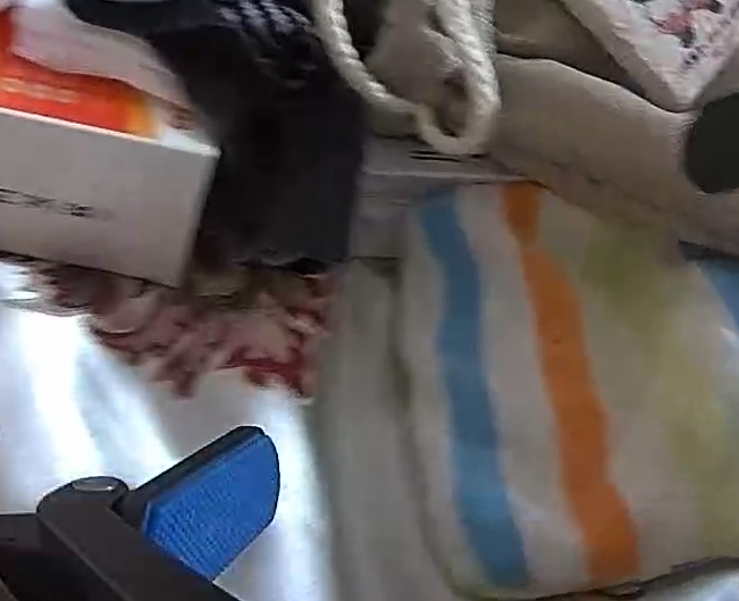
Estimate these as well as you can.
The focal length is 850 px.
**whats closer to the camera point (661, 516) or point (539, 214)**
Point (661, 516).

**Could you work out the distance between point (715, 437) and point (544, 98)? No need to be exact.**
91 mm.

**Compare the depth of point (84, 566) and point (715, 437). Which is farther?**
Point (715, 437).

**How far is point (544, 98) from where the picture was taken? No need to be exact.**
200 mm.

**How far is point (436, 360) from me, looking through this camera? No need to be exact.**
206 mm.

